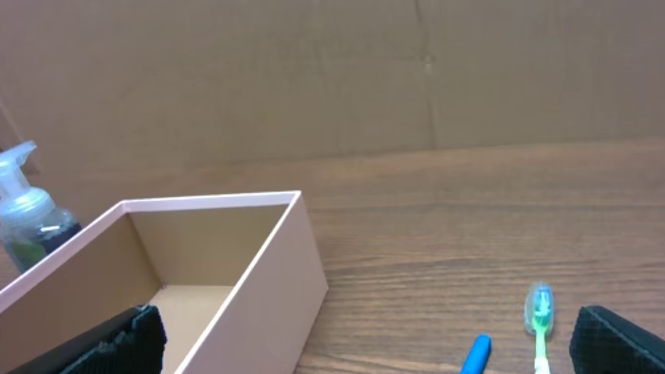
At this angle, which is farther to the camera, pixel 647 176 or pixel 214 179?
pixel 214 179

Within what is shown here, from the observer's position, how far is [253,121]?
0.70m

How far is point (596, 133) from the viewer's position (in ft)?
1.77

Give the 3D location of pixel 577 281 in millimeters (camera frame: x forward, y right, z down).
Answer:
(338, 200, 77)

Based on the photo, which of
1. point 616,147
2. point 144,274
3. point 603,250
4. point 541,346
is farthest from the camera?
point 616,147

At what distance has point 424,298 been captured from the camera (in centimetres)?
36.3

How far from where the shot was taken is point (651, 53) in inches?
18.77

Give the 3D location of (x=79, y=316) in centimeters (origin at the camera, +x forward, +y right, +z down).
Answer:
(37.0, -20.7, 10.6)

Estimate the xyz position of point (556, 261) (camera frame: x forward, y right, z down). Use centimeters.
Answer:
(36.5, 19.6, 6.5)

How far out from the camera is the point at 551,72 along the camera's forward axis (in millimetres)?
522

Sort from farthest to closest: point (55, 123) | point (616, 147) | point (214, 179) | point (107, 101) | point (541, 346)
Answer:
1. point (55, 123)
2. point (107, 101)
3. point (214, 179)
4. point (616, 147)
5. point (541, 346)

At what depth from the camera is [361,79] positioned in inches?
23.84

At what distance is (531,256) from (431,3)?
33.5cm

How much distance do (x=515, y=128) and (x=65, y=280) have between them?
531 mm

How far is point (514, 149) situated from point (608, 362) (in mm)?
534

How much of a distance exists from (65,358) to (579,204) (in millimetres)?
466

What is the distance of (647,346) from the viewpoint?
0.07 metres

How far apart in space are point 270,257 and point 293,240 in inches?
1.56

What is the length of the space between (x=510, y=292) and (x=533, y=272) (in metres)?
0.03

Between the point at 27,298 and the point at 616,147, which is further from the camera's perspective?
the point at 616,147

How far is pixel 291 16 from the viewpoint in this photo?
0.59 m

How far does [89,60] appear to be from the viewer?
73.4 centimetres

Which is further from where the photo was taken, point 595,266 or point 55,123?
point 55,123
